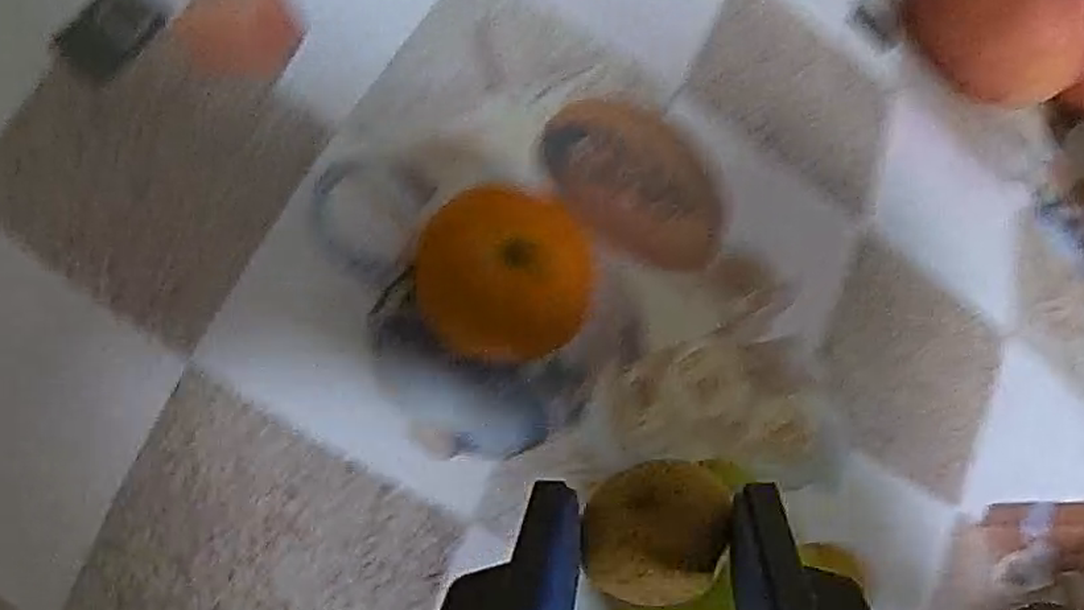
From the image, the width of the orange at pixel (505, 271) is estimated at 0.038 m.
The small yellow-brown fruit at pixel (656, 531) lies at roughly 0.125 m from the camera.
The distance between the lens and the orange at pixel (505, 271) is 0.154 m.
